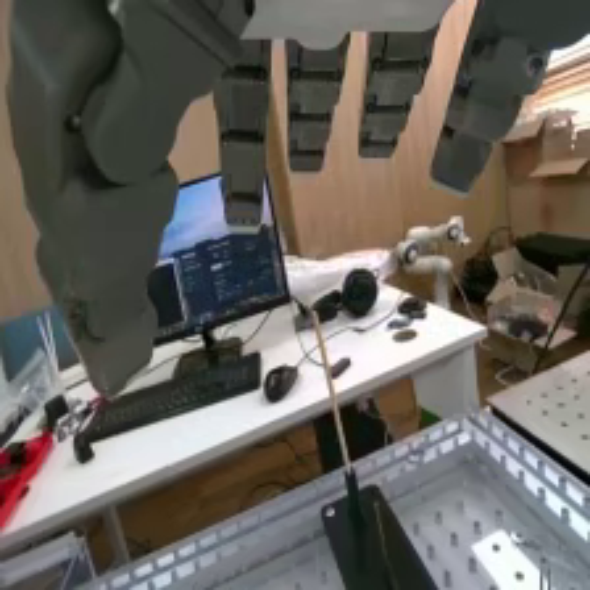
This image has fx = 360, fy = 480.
distance from camera to the surface at (196, 183)? 3.4 ft
Which of the surface at (559, 177) and the surface at (138, 525) is at the front, depth-wise? The surface at (138, 525)
Can you tell how far the surface at (277, 67) is from the camera? 8.3 ft
depth of the surface at (188, 127) 8.3 ft
Report the depth value at the surface at (538, 404). 1.5 ft
Give the 3D distance separating the surface at (188, 127) and the surface at (277, 67). 2.3 ft
